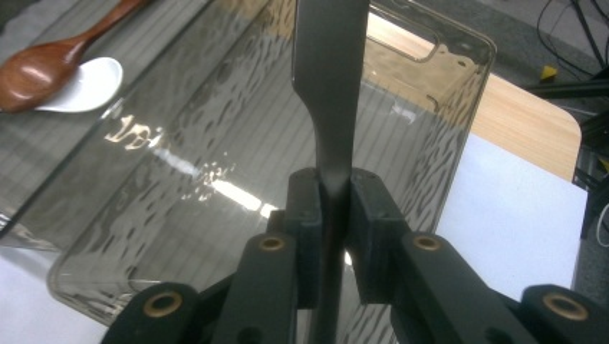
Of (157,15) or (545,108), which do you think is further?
(545,108)

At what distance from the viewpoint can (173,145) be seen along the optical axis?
181 millimetres

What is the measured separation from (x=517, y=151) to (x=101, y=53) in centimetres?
38.4

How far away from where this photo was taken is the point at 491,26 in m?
1.196

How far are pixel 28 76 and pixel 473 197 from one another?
1.138 feet

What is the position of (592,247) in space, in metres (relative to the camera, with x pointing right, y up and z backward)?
(0.875, -0.224, -0.937)

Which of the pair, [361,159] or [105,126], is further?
[361,159]

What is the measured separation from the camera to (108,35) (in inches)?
10.46

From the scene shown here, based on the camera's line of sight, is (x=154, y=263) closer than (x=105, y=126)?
No

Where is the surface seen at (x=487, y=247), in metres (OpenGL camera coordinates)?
(0.144, -0.058, -0.243)

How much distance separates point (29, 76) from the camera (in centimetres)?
21.9

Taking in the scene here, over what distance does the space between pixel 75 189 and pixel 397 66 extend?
25.2 centimetres

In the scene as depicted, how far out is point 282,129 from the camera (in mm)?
256

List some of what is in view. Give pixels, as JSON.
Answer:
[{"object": "dark flat utensil", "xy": [326, 79]}]

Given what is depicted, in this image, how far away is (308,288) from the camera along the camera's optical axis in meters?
0.075

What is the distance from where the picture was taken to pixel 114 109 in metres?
0.168

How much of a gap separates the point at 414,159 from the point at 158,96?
0.654 feet

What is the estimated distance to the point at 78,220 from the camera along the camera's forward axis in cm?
18.4
